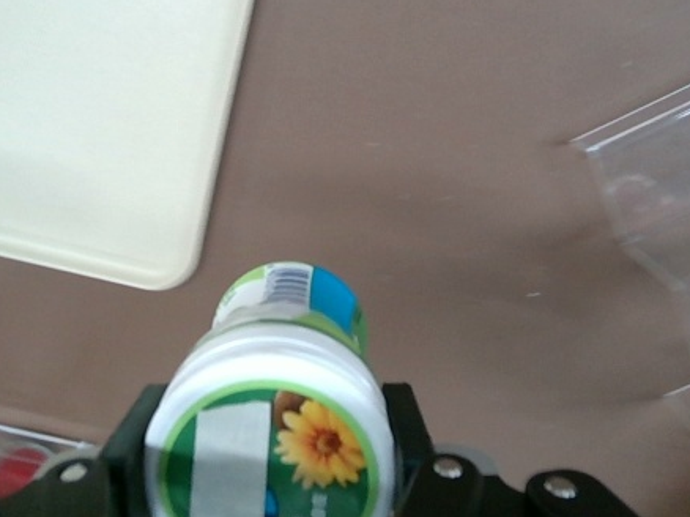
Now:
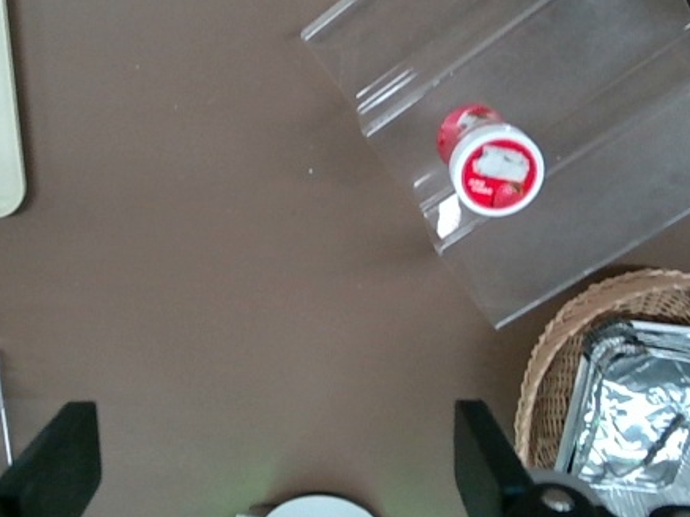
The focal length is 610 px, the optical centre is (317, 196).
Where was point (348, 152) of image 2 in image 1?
[583, 280]
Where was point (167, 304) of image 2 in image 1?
hidden
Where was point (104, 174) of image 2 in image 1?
[294, 258]
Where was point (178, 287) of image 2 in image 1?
hidden
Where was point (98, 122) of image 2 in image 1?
[305, 197]
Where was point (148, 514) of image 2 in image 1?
out of view
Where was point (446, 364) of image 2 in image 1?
out of view
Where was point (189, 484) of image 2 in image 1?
out of view
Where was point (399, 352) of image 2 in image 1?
hidden
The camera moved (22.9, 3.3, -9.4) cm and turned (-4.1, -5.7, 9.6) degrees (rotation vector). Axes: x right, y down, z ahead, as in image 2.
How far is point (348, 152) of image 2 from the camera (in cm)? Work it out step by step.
In image 1: (583, 280)
Lens distortion: small
With the camera's turn undone = (583, 280) rotated by (4.1, 5.7, -9.6) degrees = (664, 186)
Disparity in x = 664 - 348 = 316 px
Pixels from centre = 664 - 317 = 347 px
Depth = (focal length × move right - pixels from centre × move ahead) / disparity = (610 × 22.9 - 347 × (-9.4)) / 316 = (13969 - (-3261.8)) / 316 = 17230.8 / 316 = 54.5 cm
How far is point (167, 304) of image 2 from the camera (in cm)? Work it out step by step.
In image 1: hidden, so can't triangulate
Estimated depth ≈ 60.3 cm
